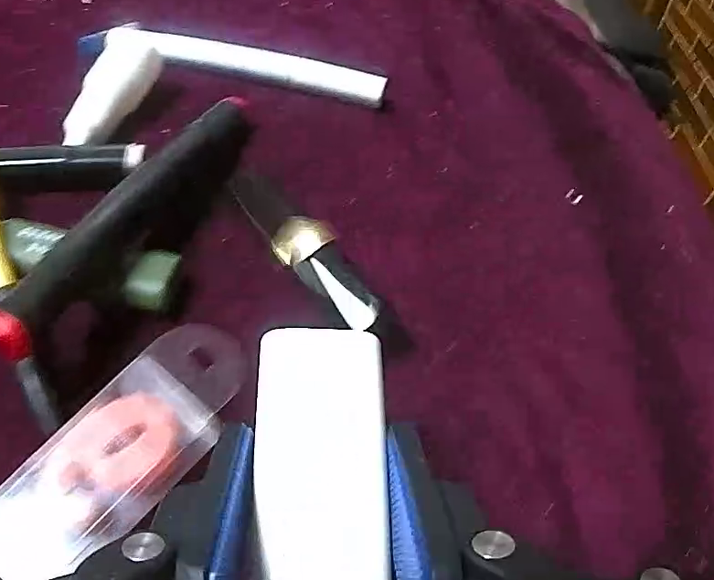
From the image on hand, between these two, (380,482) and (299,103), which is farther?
(299,103)

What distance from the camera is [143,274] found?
165 mm

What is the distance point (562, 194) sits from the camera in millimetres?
240

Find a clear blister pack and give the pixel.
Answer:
[95,462]

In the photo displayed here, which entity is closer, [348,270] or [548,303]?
[348,270]

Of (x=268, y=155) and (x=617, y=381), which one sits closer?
(x=617, y=381)

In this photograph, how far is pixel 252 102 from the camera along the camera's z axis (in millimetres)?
244

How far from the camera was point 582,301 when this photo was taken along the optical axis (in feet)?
0.665

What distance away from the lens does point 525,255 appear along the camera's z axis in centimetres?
21.3

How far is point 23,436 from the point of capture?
13.8 centimetres

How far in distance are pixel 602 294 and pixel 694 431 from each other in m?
0.066

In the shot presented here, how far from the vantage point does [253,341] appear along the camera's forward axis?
17.0cm

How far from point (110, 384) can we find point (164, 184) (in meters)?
0.073

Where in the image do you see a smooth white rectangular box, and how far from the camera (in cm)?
(319, 455), 10.9 cm

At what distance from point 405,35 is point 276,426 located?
0.262 metres

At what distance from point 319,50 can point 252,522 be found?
0.819ft

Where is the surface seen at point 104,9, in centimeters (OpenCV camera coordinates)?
(-15.0, -17.2, 28.7)

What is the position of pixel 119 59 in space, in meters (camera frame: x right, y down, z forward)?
(-0.102, -0.101, 0.216)

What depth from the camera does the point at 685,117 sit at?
0.919 m
